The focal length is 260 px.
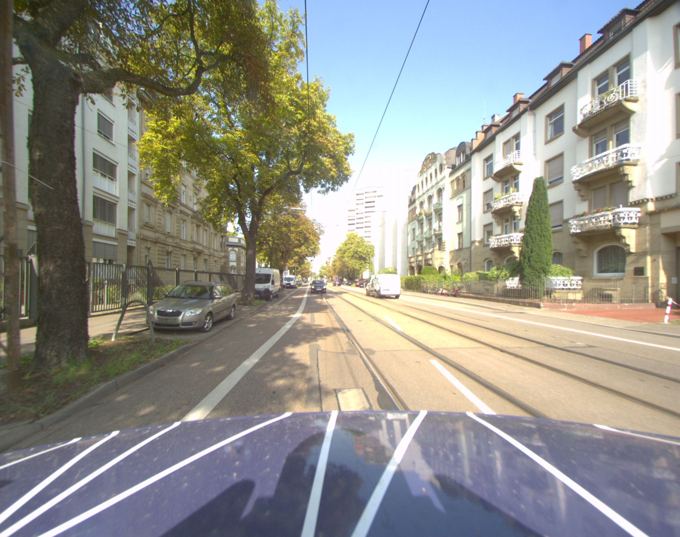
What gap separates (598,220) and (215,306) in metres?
21.0

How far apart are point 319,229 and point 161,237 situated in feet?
53.6

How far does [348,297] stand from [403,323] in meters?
12.8

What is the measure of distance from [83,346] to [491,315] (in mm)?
14204

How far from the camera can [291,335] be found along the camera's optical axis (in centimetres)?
768

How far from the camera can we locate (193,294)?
828cm

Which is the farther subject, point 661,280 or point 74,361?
point 661,280

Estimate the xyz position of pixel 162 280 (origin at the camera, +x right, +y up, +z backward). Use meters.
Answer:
(-9.60, -0.68, -13.99)

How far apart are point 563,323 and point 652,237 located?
29.9ft

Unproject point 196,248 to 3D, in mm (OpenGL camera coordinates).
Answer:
(-16761, 2301, -30411)

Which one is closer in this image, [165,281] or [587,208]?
[165,281]

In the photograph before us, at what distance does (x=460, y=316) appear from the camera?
11.9 meters

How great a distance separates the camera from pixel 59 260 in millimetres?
3827

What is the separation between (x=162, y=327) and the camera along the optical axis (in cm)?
686

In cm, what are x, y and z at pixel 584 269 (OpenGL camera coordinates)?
(1599, -8, -1747)

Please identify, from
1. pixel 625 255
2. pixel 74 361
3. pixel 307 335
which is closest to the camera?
pixel 74 361

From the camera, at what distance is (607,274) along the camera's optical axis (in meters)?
16.3

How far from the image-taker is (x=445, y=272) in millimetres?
29811

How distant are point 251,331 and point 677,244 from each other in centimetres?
2126

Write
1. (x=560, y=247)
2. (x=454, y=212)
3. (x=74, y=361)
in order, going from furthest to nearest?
1. (x=454, y=212)
2. (x=560, y=247)
3. (x=74, y=361)

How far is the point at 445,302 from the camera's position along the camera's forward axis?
1939 cm

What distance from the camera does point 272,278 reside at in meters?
19.2

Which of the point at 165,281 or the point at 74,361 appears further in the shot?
the point at 165,281
